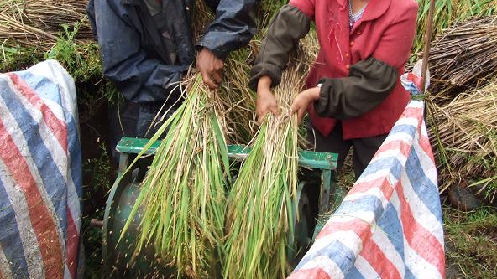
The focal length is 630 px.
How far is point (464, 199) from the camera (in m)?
3.500
